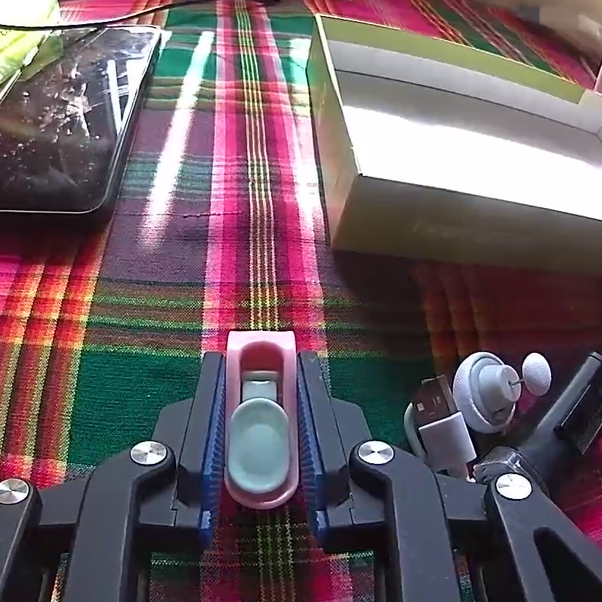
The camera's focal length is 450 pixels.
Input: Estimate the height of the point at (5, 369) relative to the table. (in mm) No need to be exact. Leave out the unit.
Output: 0
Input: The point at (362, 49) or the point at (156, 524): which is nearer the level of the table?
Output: point at (362, 49)
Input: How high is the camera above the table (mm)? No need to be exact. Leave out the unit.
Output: 124
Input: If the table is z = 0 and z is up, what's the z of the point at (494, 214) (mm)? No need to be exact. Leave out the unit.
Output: 30
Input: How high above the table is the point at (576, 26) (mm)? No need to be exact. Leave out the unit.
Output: 36
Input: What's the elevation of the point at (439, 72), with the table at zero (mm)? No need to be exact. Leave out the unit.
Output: 16
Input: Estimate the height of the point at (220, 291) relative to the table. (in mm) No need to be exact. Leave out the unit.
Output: 0
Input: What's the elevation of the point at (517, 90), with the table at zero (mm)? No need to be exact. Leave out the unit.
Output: 18
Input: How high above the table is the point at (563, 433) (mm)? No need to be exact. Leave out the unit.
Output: 23
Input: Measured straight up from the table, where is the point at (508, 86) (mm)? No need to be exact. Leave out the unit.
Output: 19
